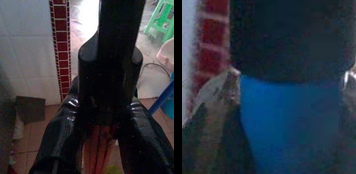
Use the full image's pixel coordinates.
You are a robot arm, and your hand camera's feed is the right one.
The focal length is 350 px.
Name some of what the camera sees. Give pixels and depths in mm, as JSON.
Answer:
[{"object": "blue handle", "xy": [290, 127], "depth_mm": 65}]

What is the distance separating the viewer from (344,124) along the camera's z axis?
72 mm

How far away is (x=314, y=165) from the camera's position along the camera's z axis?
2.75 inches

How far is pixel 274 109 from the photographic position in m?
0.064

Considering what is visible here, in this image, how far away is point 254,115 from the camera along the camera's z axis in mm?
66

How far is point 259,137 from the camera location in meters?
0.067

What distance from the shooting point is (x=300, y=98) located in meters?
0.063

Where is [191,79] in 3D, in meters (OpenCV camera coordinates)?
(-0.122, -0.012, 0.553)

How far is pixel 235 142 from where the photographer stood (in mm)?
65

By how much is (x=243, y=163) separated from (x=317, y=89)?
0.019m

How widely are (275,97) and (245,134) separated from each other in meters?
0.011

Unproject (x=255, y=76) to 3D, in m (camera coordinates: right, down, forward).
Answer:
(-0.002, -0.002, 0.063)
